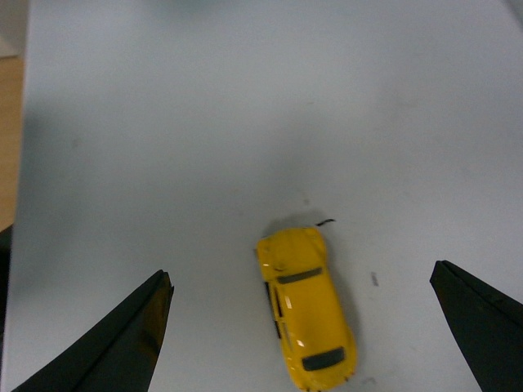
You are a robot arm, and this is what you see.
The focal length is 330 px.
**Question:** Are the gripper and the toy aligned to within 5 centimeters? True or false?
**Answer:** False

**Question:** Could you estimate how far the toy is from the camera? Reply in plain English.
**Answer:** It's roughly 19.2 centimeters from the lens.

